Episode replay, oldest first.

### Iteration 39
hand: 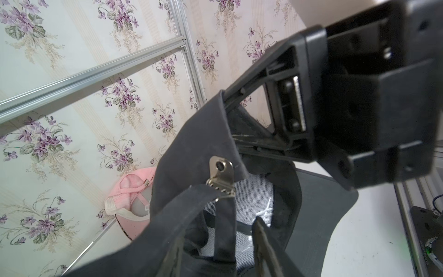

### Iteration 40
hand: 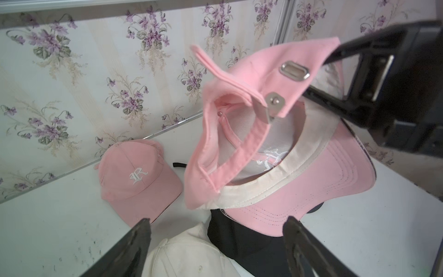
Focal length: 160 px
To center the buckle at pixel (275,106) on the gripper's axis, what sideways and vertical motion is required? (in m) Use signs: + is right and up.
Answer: [+0.043, +0.054]
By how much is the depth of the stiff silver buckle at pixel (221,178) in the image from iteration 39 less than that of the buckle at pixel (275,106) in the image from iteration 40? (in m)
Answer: 0.034
